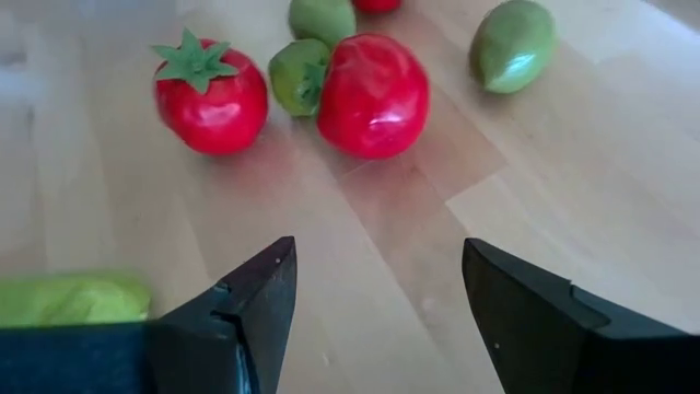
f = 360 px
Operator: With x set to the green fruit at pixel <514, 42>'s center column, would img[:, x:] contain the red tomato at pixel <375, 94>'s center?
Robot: no
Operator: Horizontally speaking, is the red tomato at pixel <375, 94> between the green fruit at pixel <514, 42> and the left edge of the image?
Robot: yes
